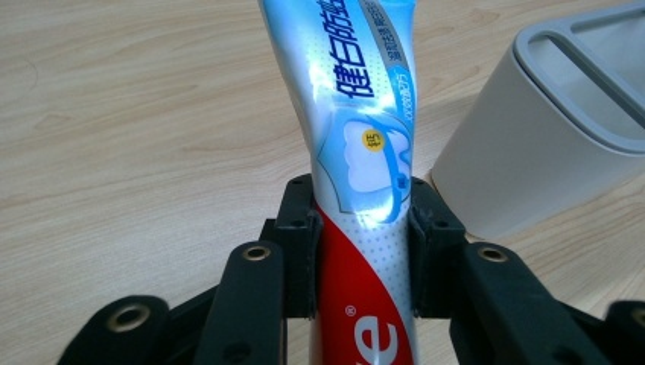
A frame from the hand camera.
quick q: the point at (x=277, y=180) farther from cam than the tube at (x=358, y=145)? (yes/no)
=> yes
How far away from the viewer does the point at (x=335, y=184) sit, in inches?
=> ~3.3 inches
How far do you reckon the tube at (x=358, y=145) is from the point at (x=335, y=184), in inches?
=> ~0.5 inches
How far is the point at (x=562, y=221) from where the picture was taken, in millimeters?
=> ~240 millimeters
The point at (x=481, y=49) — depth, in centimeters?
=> ~32.8 centimeters
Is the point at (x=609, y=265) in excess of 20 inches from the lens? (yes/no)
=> no
